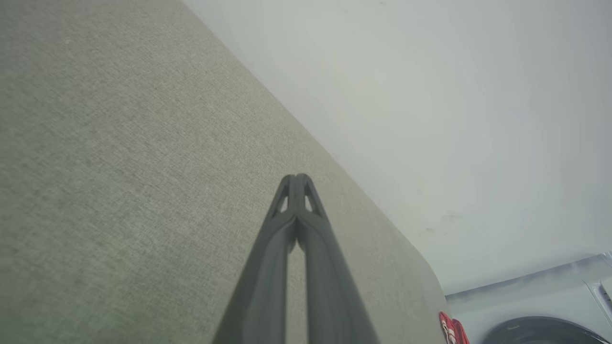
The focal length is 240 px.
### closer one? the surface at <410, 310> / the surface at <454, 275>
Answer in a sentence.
The surface at <410, 310> is in front.

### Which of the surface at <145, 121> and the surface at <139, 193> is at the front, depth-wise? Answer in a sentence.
The surface at <139, 193> is closer.

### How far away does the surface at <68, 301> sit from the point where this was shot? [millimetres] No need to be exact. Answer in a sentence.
I'd estimate 113 millimetres.

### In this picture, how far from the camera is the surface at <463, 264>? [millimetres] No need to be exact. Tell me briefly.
Looks like 965 millimetres.

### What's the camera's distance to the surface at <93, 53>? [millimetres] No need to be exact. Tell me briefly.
Looks like 189 millimetres.

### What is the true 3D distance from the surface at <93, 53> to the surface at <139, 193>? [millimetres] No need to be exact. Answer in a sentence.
The distance is about 132 millimetres.

